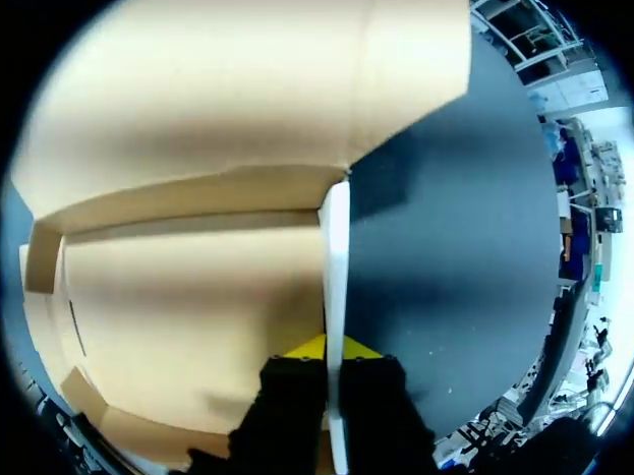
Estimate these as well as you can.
Q1. Point 354,337 and point 382,243: distance, in m? Format: JSON
A1. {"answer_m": 0.054}

Q2. Camera distance of point 491,147, in m? Format: JSON
A2. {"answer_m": 0.140}

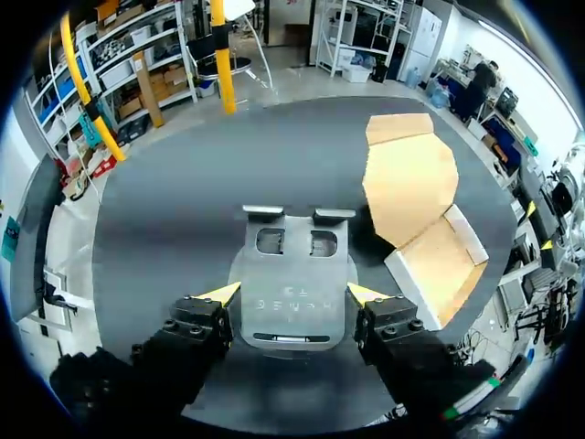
Q3. Point 260,137 and point 364,168: distance, in m? Format: JSON
A3. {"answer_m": 0.224}

Q4. Camera distance of point 423,174, in m? Format: JSON
A4. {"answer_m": 0.241}

